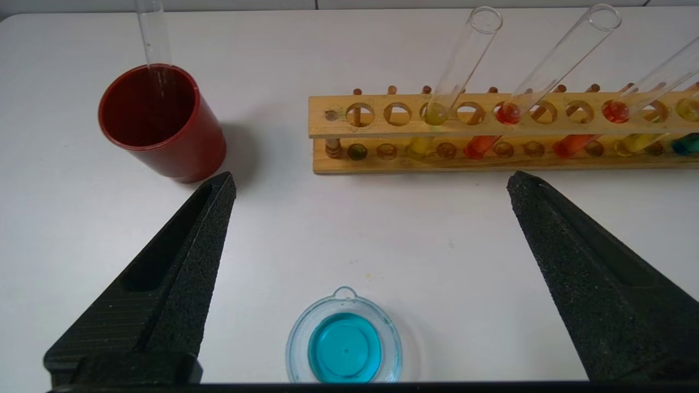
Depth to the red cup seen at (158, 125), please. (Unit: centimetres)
about 34.9 centimetres
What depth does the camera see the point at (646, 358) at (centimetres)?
about 6.5 centimetres
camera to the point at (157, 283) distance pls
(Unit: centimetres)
about 7.6 centimetres
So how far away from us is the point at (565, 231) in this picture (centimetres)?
about 9.0 centimetres
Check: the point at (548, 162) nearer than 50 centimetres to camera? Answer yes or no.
yes
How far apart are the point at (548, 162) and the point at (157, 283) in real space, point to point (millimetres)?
about 375 millimetres
